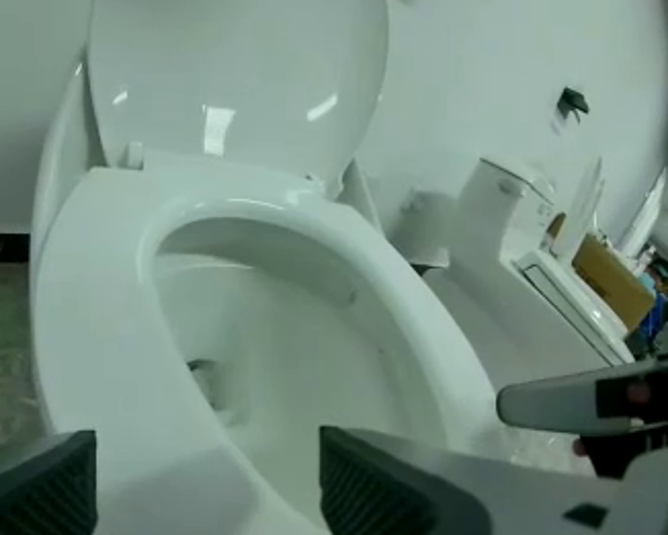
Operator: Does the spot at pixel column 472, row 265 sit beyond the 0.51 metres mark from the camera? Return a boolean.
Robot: true
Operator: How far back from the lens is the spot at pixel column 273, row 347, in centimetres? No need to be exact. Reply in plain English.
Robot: The distance from the camera to the spot at pixel column 273, row 347 is 41 centimetres.
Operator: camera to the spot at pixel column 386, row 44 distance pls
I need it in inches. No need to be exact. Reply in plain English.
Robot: The distance between the lens and the spot at pixel column 386, row 44 is 15 inches.
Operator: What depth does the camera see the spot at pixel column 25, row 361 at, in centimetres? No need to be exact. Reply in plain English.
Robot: The z-distance from the camera to the spot at pixel column 25, row 361 is 36 centimetres.
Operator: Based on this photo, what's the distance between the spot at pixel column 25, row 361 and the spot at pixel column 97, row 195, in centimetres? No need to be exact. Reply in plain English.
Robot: Between the spot at pixel column 25, row 361 and the spot at pixel column 97, row 195, the distance is 47 centimetres.
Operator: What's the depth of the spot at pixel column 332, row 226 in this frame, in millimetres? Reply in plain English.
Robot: From where the picture was taken, the spot at pixel column 332, row 226 is about 355 millimetres away.
